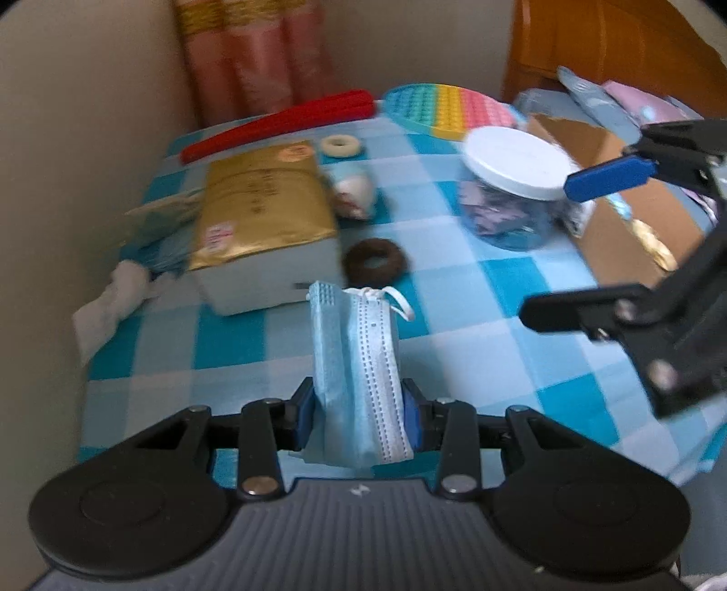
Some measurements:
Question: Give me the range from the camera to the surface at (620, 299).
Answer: Roughly 8.6 cm.

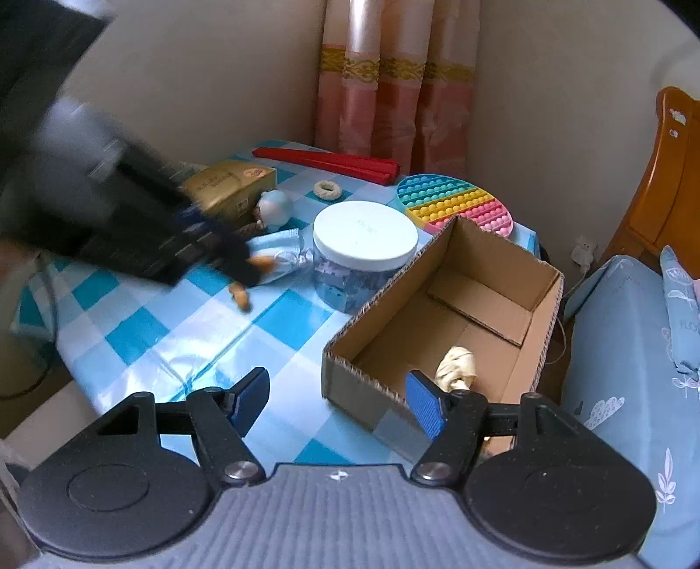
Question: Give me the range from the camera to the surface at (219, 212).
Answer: Roughly 34.5 cm.

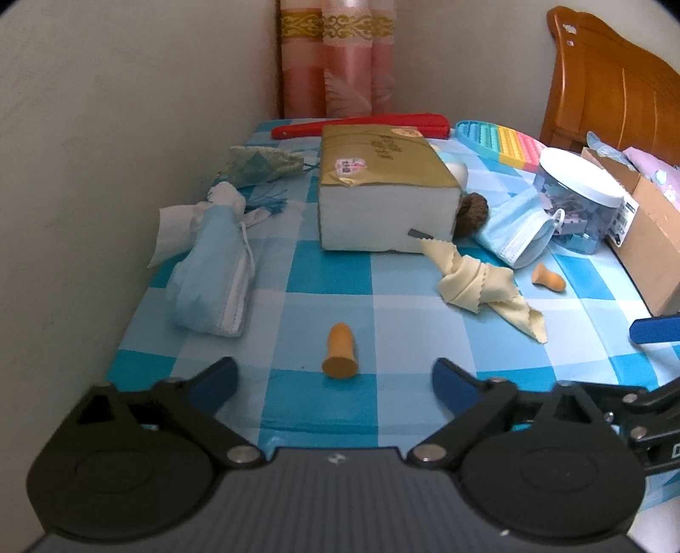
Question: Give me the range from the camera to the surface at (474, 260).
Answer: Roughly 18.9 cm.

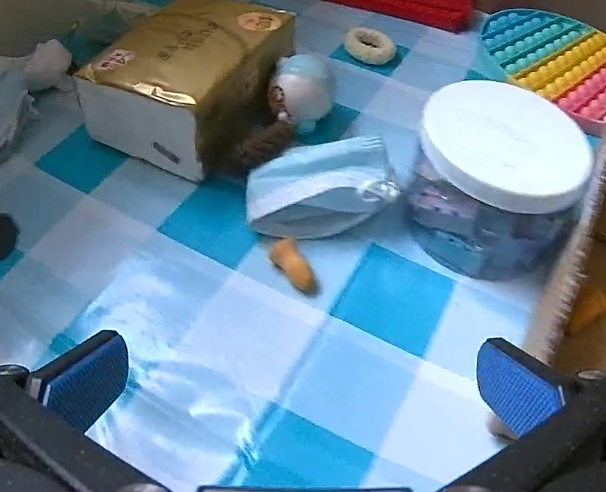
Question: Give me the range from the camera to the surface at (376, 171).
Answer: Roughly 31.1 cm.

